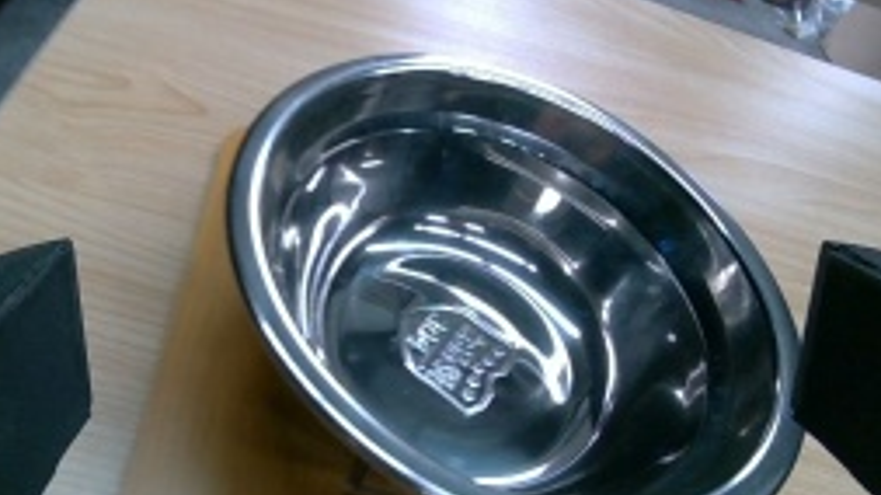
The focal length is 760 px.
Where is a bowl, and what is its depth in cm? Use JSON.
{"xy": [513, 298], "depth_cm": 21.7}
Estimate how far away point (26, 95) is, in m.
0.228
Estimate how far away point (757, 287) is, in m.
0.183
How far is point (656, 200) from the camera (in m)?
0.210
